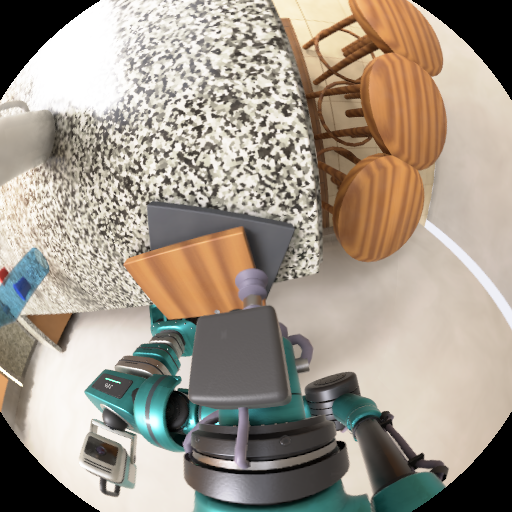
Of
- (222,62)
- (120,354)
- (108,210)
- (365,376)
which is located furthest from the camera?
(120,354)

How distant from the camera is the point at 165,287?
8.25 inches

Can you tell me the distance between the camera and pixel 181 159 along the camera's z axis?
0.15 metres

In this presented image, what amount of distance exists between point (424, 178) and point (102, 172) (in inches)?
76.60

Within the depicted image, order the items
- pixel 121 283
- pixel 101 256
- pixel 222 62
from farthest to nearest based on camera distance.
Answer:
pixel 121 283 → pixel 101 256 → pixel 222 62

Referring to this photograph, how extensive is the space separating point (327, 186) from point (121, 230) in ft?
3.84

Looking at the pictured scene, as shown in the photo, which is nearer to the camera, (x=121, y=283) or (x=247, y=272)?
(x=247, y=272)

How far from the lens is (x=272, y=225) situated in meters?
0.18

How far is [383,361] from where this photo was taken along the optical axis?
0.53 meters

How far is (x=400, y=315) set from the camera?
0.65m

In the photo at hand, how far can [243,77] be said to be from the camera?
0.339ft

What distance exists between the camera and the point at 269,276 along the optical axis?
226mm

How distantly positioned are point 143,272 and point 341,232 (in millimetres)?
516

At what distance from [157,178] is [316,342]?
801 millimetres

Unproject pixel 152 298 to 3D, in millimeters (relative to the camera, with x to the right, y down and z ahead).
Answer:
(-147, 60, 222)

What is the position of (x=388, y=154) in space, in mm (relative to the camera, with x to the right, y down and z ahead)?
(390, -299, 370)

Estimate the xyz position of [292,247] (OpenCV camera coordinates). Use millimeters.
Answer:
(45, -10, 218)

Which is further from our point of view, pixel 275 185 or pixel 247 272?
pixel 275 185

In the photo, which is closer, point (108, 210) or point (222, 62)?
point (222, 62)

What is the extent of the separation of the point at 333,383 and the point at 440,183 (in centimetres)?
188.5

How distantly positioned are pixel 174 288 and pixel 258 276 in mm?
138

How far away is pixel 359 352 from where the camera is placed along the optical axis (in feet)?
1.96

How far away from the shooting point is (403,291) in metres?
0.73
